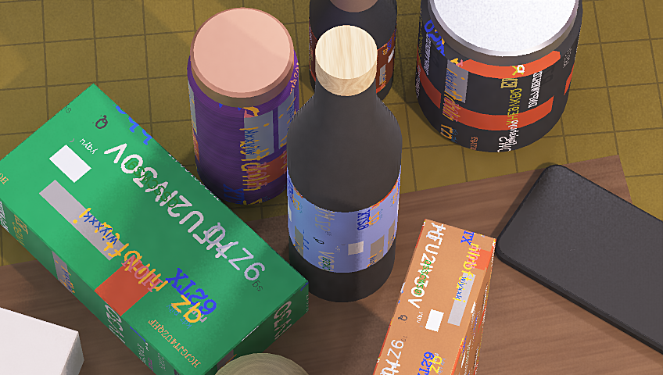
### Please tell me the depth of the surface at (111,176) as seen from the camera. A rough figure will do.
Approx. 1.4m.

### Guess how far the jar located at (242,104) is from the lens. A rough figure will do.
Approx. 1.4m.

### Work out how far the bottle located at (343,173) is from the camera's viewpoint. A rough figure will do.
Approx. 1.3m.

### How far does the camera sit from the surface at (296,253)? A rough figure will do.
Approx. 1.4m.

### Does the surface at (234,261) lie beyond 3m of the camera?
No.

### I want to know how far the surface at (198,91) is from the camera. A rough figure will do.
Approx. 1.4m.

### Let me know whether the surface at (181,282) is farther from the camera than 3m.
No.

